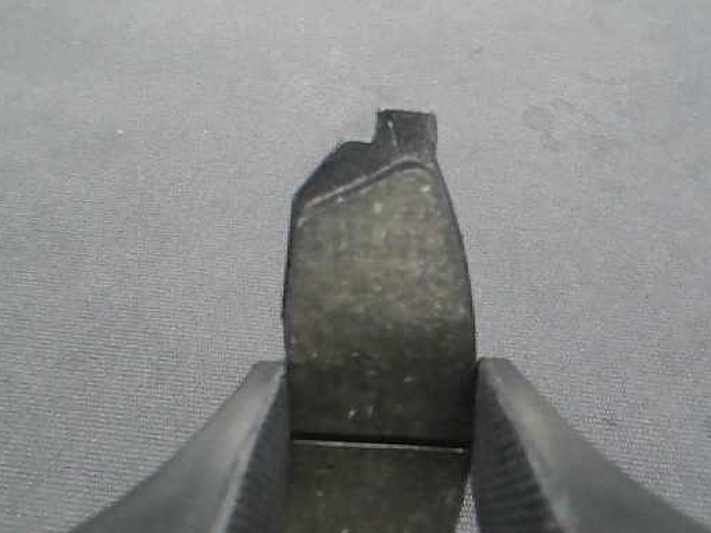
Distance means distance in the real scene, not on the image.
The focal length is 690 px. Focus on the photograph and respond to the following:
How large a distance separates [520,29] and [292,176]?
0.725 ft

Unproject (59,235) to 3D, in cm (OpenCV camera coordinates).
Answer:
(-16.8, -1.8, 40.0)

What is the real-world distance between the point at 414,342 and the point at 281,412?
2.6 cm

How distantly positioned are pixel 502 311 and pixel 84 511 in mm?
213

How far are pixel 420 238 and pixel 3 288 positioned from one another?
12.88 inches

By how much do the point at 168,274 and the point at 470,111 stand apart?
22.0 centimetres

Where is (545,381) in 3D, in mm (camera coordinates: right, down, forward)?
(91, 55, 329)

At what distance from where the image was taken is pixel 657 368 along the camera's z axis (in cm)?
33.1

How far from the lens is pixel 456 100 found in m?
0.460

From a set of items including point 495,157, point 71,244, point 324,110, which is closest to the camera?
point 71,244

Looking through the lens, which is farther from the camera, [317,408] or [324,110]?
[324,110]

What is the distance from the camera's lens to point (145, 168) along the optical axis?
0.430 m

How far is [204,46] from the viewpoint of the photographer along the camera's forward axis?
50.9 centimetres

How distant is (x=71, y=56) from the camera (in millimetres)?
506

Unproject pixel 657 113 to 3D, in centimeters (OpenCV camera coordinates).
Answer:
(19.7, -10.0, 44.2)

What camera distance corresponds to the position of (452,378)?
12.2 cm

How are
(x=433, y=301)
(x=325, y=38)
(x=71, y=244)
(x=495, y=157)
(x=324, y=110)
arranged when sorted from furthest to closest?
(x=325, y=38) → (x=324, y=110) → (x=495, y=157) → (x=71, y=244) → (x=433, y=301)

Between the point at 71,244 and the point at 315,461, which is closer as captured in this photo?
the point at 315,461

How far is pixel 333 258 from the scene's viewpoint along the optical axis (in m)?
0.124

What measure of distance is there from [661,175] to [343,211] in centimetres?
34.3

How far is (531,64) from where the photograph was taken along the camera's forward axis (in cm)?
48.0

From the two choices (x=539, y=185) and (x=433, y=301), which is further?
(x=539, y=185)

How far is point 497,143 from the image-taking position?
0.432m
